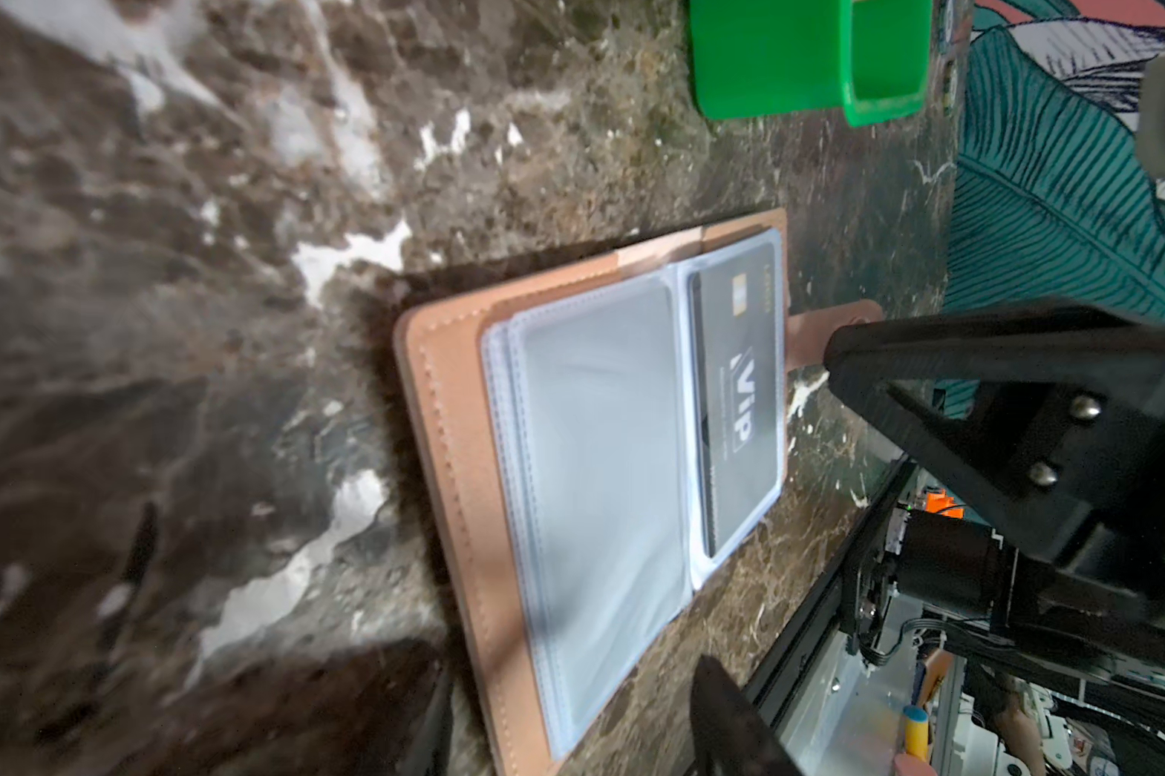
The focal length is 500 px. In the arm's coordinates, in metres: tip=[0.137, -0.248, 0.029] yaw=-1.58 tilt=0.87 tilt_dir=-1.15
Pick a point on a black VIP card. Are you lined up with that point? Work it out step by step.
Black VIP card: pixel (731, 291)
Spot straight below the gripper: (523, 662)
Gap right in the picture: about 0.080 m
Gap up in the picture: about 0.073 m
Picture right, in the arm's axes = (cos(yaw), sin(yaw)) = (cos(-1.58), sin(-1.58)) = (-0.009, -1.000)
Picture up, in the arm's axes = (-sin(yaw), cos(yaw)) = (1.000, -0.009)
Move = gap right * picture right + gap up * picture up = 0.080 * (-0.009, -1.000) + 0.073 * (1.000, -0.009) = (0.072, -0.081) m
Goal = tip + move = (0.137, -0.248) + (0.072, -0.081) = (0.209, -0.329) m
Length of the move = sqrt(0.072^2 + (-0.081)^2) = 0.108 m
Lined up (within 0.02 m)? 0.108 >= 0.02, so no
